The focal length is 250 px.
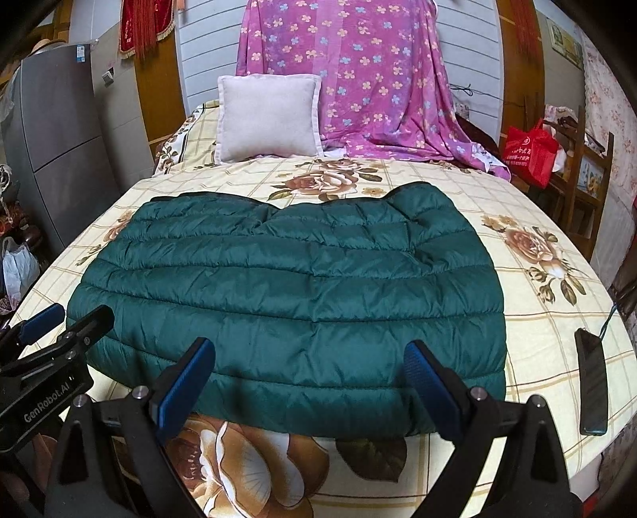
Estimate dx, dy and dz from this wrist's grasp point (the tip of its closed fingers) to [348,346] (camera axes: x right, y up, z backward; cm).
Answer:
(2.4, -1.0, -1.6)

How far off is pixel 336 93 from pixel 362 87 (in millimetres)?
116

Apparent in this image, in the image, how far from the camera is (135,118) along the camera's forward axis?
1.046 m

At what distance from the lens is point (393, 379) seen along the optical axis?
5.26 inches

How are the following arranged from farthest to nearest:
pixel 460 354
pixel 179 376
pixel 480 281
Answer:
pixel 480 281
pixel 460 354
pixel 179 376

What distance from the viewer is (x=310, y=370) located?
0.139 meters

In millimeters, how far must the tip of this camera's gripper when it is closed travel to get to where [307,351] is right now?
20

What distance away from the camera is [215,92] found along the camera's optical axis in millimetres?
980

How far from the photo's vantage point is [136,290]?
7.21 inches

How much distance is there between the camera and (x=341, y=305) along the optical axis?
6.43 inches

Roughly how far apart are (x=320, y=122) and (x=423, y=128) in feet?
1.493

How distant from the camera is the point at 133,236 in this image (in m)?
0.262

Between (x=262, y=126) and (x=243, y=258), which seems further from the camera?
(x=262, y=126)

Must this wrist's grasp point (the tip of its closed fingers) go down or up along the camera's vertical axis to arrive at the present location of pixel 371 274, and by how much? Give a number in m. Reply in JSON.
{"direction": "up", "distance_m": 0.035}

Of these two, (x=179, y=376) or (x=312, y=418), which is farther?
(x=312, y=418)

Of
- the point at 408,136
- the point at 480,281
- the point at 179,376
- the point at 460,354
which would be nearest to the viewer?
the point at 179,376

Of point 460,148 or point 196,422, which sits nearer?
point 196,422

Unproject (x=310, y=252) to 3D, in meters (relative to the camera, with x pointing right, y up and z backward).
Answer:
(0.003, 0.016, -0.202)

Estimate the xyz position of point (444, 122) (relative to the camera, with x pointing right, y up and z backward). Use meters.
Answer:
(0.591, 0.644, -0.780)

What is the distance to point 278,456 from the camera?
155 millimetres

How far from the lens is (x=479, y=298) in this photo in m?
0.155

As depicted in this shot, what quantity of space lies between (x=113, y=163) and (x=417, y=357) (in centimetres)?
205.1

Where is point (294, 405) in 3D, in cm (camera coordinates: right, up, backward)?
(-0.8, -8.2, -13.4)

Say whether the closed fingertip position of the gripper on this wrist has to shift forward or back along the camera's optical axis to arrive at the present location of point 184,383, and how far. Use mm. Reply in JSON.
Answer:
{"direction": "back", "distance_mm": 53}

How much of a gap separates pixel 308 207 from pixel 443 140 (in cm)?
94.5

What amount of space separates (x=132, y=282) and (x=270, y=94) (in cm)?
86.7

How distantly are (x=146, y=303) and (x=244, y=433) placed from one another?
137mm
